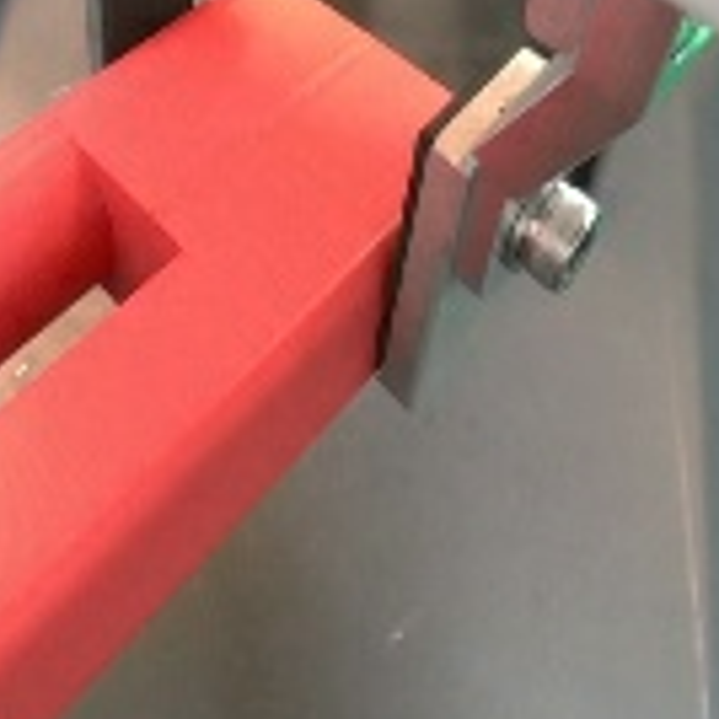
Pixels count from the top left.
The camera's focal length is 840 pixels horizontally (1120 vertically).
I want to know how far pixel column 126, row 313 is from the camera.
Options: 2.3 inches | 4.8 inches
4.8 inches
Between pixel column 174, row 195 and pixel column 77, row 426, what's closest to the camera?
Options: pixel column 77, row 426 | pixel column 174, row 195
pixel column 77, row 426
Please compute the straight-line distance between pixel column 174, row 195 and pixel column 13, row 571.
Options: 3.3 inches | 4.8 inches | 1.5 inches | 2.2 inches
2.2 inches
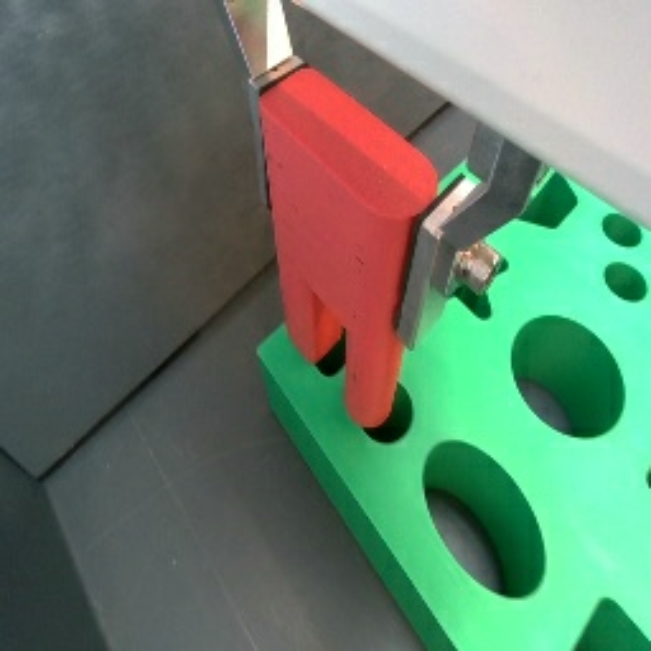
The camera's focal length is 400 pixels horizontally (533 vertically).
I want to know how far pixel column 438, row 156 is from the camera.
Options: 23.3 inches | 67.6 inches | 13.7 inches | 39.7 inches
13.7 inches
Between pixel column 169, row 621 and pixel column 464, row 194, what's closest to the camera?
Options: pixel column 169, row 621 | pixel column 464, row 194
pixel column 464, row 194
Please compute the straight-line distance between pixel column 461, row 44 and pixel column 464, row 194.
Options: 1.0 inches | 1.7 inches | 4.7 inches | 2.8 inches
1.7 inches
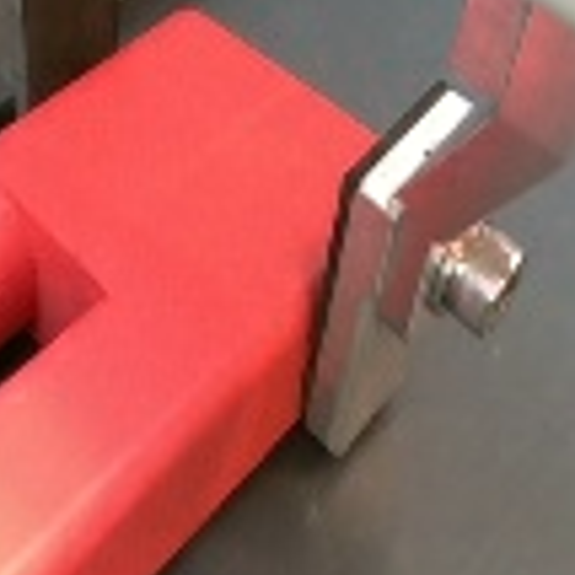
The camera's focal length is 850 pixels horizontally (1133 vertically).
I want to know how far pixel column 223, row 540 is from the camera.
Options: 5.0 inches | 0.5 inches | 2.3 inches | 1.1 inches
5.0 inches
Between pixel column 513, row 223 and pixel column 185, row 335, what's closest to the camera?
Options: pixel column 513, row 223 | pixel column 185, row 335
pixel column 185, row 335
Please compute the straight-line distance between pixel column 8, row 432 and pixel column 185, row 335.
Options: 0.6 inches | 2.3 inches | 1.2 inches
1.2 inches
